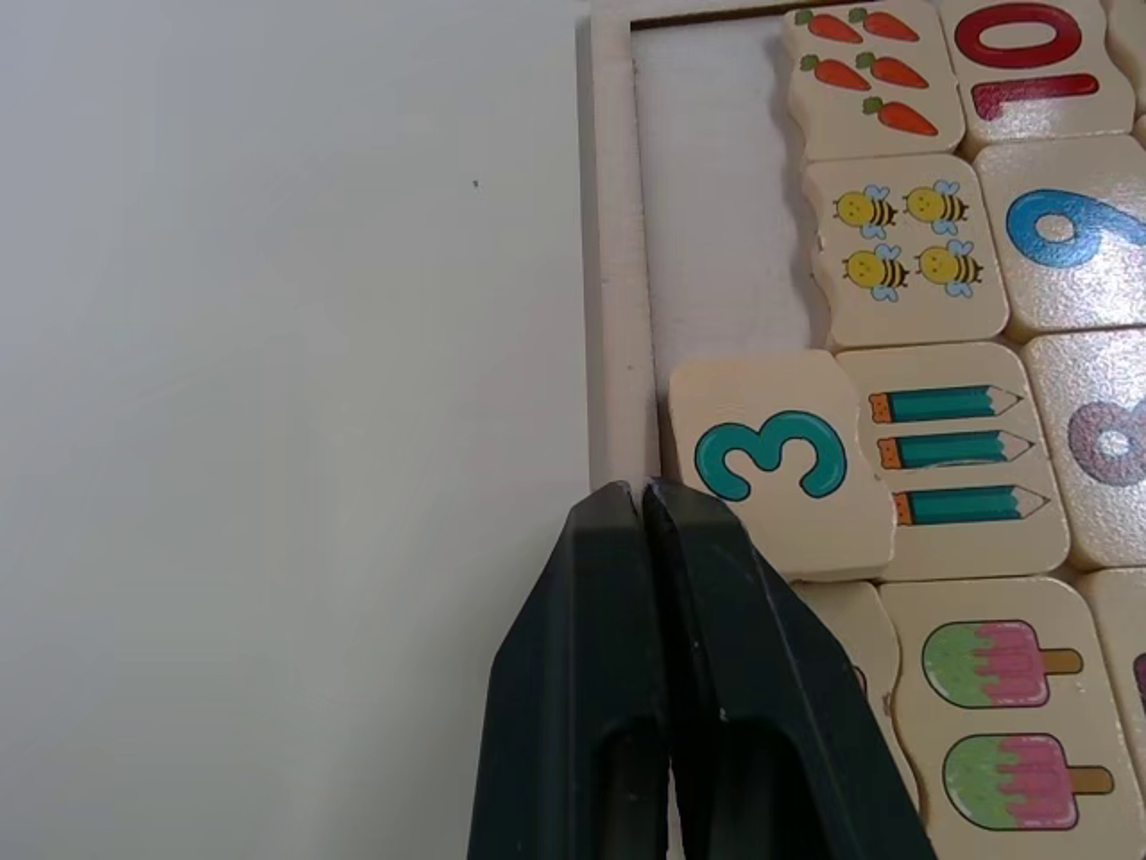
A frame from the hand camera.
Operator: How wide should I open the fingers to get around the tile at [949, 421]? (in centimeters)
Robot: 2.4
